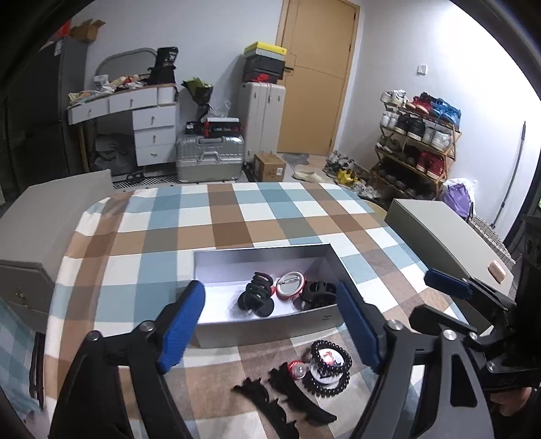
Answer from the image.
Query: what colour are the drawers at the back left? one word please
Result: white
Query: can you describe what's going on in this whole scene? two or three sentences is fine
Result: a gripper is reaching over a table with a striped, patterned cloth, where an open box holds a few small items and more dark, beaded-looking items lie in front of it. behind the table is a cluttered room with white drawers, suitcases and cases, and a wooden door. a rack full of shoes stands against the wall on the right.
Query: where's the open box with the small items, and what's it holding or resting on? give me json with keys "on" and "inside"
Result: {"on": "table with a striped cloth", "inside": ["dark rounded items", "round reddish and white item"]}
Query: Which sits in front relative to the camera, the grey box at (270, 326) or the point at (233, 216)?
Result: the grey box
